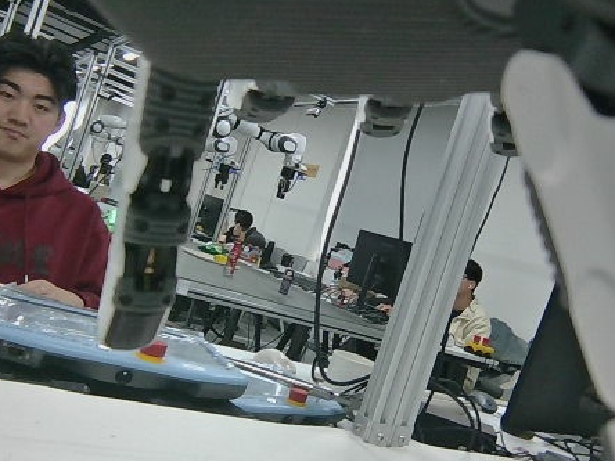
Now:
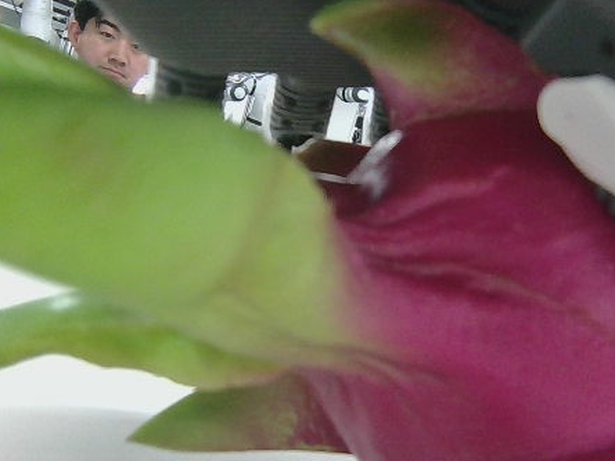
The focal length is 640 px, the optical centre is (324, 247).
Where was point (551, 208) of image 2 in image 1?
out of view
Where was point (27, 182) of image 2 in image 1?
out of view
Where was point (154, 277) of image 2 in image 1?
out of view
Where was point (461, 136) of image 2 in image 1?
out of view
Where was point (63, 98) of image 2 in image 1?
out of view
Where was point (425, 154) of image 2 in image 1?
out of view
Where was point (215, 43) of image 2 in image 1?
on the gripper
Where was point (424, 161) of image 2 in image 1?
out of view
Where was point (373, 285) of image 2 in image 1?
out of view
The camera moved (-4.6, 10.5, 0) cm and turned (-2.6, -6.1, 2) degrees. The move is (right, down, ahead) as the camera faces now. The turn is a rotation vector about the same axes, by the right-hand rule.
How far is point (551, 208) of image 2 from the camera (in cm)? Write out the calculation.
In image 1: out of view, so can't triangulate
Depth by eye ≈ 9.5 cm
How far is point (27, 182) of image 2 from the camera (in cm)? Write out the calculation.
In image 1: out of view, so can't triangulate
Depth by eye ≈ 7.8 cm
